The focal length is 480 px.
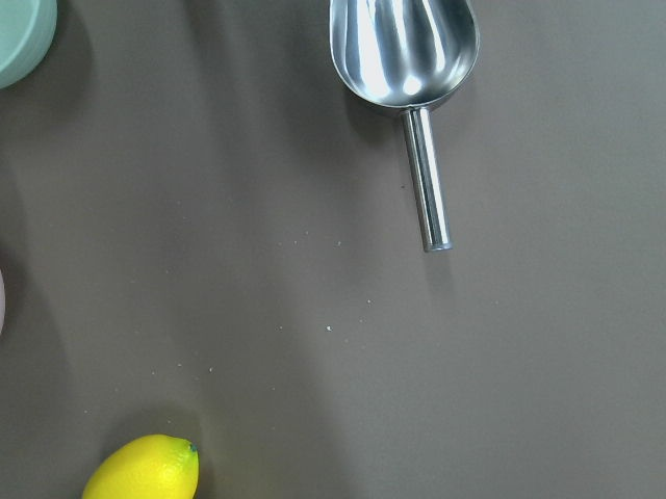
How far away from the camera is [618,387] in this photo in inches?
14.20

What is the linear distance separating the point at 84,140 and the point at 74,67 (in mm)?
57

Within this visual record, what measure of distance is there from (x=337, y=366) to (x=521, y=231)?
172 millimetres

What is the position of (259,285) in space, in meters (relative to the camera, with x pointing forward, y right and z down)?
(0.369, -0.057, 0.029)

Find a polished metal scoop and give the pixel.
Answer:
[406,62]

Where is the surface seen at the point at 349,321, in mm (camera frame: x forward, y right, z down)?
(367, 11, 56)

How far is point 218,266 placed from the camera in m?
0.370

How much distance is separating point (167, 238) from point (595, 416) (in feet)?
1.158

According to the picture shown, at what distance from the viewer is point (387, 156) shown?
36.1 centimetres

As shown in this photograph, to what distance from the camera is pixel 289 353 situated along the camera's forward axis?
14.59 inches

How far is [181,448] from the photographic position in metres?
0.348

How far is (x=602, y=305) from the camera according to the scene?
359 millimetres

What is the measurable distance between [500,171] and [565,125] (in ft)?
0.189

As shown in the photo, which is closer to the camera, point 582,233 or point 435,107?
point 435,107

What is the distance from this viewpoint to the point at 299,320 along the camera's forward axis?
0.369m

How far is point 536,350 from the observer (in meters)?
0.362

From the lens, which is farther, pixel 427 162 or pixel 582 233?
pixel 582 233
